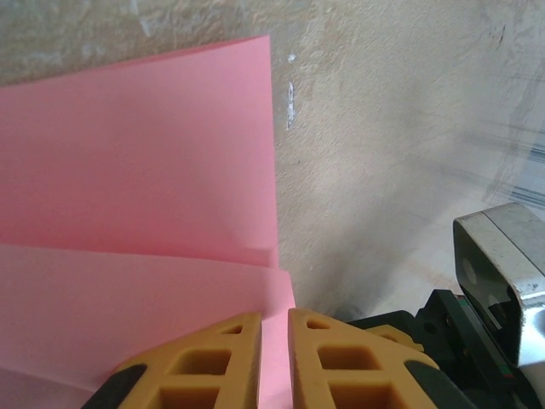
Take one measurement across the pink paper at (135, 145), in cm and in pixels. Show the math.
Actual size ≈ 3.7 cm
Endpoints: (132, 61), (139, 253)
Size in the image = √((139 − 132)² + (253 − 61)²) = 192 px
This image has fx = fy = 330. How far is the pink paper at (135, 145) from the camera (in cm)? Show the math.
Distance from the camera = focal length × actual size ÷ size in the image = 330 × 3.7 ÷ 192 = 6.4 cm
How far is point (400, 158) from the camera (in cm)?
15.5
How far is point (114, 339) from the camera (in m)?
0.064
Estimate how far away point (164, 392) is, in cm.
5.9
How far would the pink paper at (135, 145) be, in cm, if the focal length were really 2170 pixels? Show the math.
Distance from the camera = focal length × actual size ÷ size in the image = 2170 × 3.7 ÷ 192 = 41.8 cm
